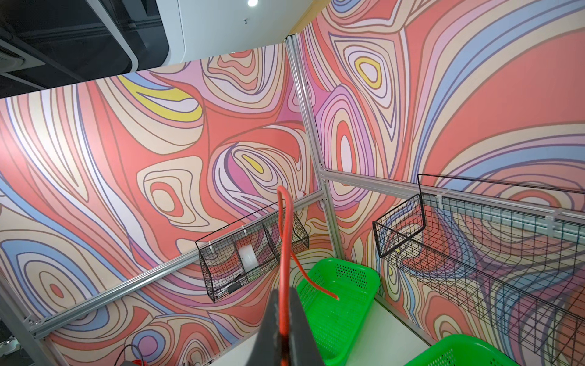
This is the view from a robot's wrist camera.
How far away from the viewer does the surface at (366, 232) sit? Roughly is fine. Answer: Roughly 78 centimetres
Along the viewing direction, how far away is the surface at (485, 288)? Roughly is fine. Answer: Roughly 46 centimetres
Please report the distance between the lens and the surface at (516, 199). Roughly is fine. Answer: Roughly 37 centimetres
Tell me the distance between the surface at (516, 199) and the surface at (485, 288). Roughly is fine. Answer: Roughly 22 centimetres
Of the surface at (446, 207) and the surface at (193, 281), which has the smaller depth? Answer: The surface at (446, 207)
Kindly provide the distance between the surface at (366, 232) and the surface at (116, 260). Roughly is fine. Answer: Roughly 86 centimetres
Between the surface at (193, 281) and the surface at (500, 150), what's the distance? Roughly is fine. Answer: Roughly 90 centimetres
